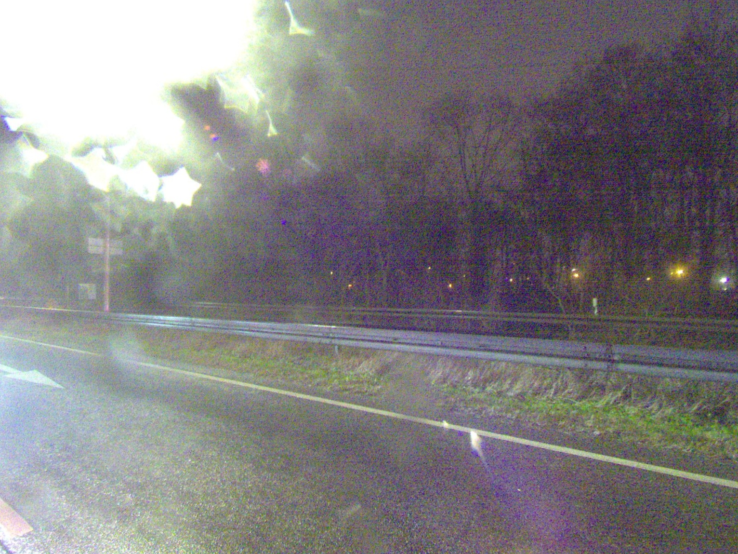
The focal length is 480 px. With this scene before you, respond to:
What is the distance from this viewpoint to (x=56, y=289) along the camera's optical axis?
5093 cm

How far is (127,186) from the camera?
4654 centimetres

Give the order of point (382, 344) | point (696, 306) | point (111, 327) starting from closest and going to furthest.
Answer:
1. point (382, 344)
2. point (111, 327)
3. point (696, 306)

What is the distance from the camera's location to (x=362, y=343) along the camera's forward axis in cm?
737

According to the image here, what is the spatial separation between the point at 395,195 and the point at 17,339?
1903 centimetres

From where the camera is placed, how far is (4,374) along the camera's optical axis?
24.8ft

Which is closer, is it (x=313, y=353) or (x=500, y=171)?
(x=313, y=353)

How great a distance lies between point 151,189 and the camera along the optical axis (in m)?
48.8

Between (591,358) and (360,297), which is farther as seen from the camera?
(360,297)

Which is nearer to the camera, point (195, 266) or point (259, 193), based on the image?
point (195, 266)

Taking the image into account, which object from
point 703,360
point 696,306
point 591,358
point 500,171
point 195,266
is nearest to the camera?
point 703,360

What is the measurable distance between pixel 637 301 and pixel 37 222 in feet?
226

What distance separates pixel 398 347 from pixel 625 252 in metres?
26.0

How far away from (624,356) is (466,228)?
121 ft

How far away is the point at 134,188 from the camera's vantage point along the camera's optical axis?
46562 mm

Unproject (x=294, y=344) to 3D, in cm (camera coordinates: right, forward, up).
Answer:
(-144, 921, -126)

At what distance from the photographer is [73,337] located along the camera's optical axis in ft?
42.3

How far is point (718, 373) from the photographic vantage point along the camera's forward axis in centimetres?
488

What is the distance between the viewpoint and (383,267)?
2598cm

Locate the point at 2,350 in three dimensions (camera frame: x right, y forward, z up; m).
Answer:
(-8.48, 10.47, -1.66)

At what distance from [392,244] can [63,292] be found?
41.4 meters

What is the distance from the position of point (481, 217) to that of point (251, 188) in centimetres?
2178

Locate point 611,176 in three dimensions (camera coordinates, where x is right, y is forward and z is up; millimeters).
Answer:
(12010, 25041, 4858)
